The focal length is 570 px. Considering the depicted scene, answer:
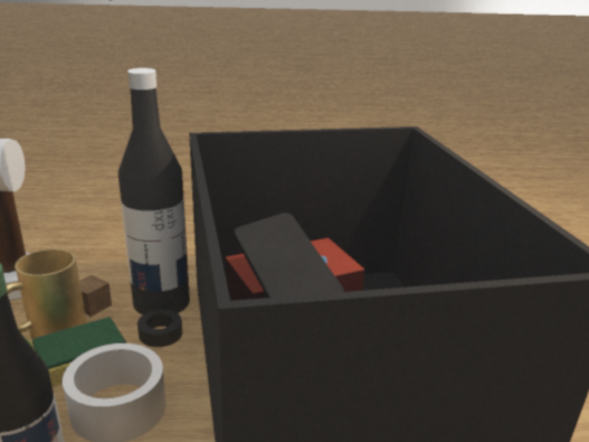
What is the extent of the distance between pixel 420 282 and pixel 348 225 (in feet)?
0.419

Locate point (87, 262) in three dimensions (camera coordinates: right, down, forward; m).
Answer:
(-0.313, 0.063, 0.856)

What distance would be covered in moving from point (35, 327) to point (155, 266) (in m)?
0.157

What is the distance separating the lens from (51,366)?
0.591 m

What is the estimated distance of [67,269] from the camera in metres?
0.648

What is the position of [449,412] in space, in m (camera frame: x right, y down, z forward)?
(0.122, 0.150, 0.446)

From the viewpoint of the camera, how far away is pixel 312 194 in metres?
0.778

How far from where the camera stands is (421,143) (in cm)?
74.6

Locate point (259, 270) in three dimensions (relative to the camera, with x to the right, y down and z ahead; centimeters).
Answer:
(-3.7, 5.3, 61.3)

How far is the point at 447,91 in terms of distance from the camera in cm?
205.3

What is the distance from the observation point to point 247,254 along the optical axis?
634 mm

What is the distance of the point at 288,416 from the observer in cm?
41.3

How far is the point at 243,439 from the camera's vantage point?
16.28 inches

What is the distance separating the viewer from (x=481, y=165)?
133.6 cm
